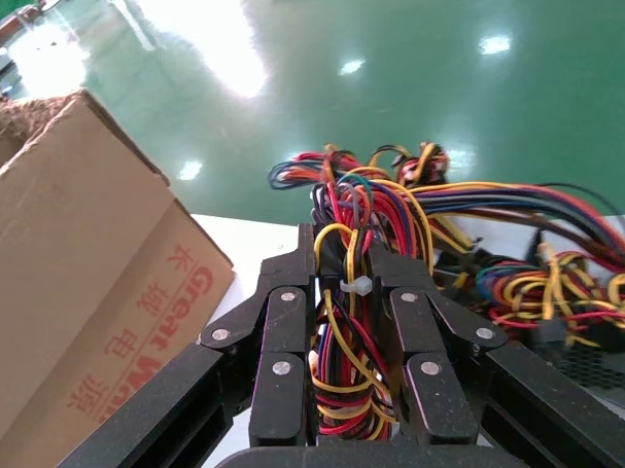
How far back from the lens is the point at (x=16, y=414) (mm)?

~345 millimetres

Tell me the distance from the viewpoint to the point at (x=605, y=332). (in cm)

~21.0 centimetres

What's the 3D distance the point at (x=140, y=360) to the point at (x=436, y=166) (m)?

~0.348 metres

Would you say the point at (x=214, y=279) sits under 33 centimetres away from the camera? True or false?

false

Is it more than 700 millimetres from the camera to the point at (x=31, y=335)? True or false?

false

